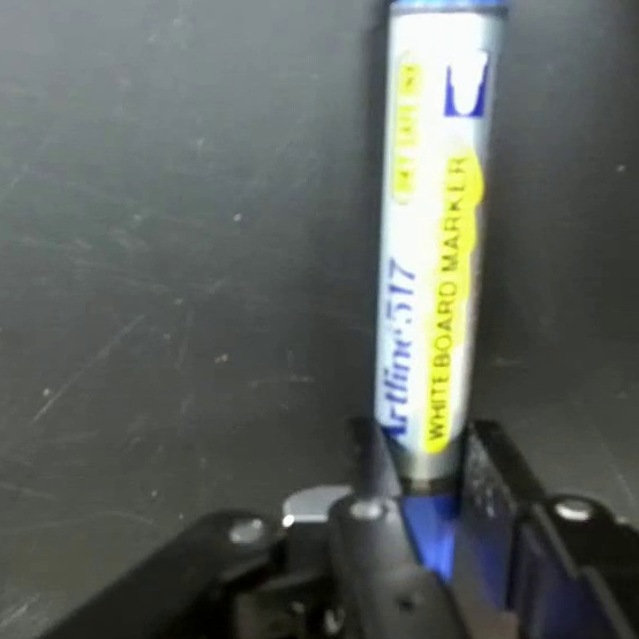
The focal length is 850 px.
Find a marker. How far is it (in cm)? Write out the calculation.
Position in the image: (446, 22)
Endpoints: (383, 220), (482, 230)
Apparent span = √((482 - 383)² + (230 - 220)²) = 100 px
True span ≈ 1.7 cm
Depth = focal length × true span / apparent span = 850 × 1.7 / 100 = 14.4 cm
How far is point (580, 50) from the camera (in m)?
0.152
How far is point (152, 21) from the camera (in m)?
0.150
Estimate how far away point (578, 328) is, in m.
0.173
